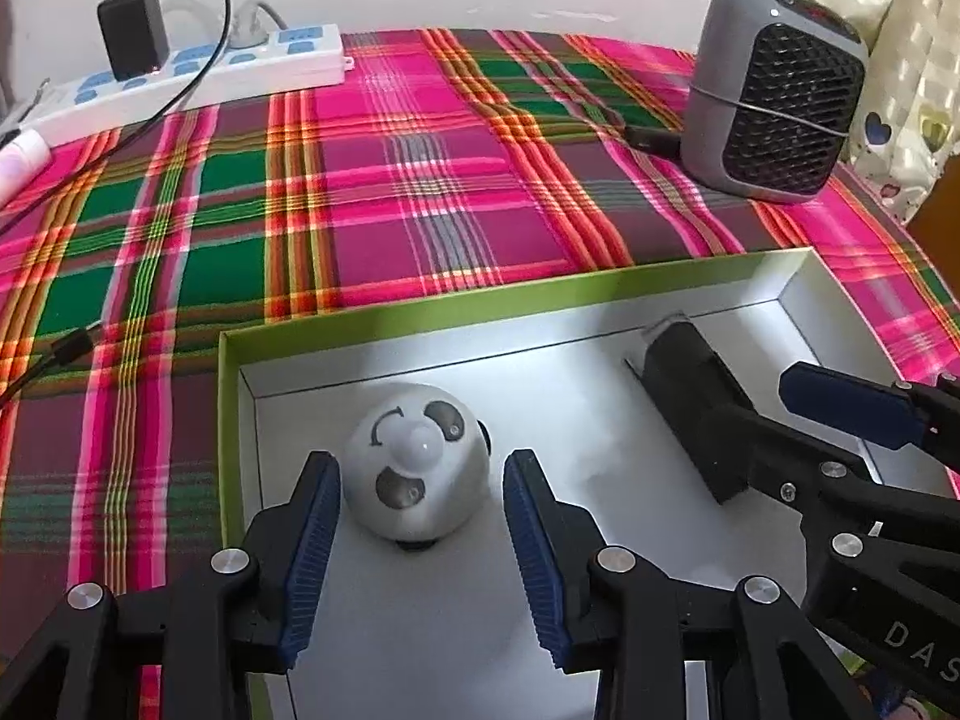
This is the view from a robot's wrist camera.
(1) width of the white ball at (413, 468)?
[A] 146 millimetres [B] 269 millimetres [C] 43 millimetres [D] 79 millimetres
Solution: C
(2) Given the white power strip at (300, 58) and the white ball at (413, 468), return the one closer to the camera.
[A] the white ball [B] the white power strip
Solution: A
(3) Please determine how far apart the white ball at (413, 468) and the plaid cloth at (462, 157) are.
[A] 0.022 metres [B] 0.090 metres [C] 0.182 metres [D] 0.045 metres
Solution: C
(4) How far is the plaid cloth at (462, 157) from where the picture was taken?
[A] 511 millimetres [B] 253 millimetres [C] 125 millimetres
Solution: B
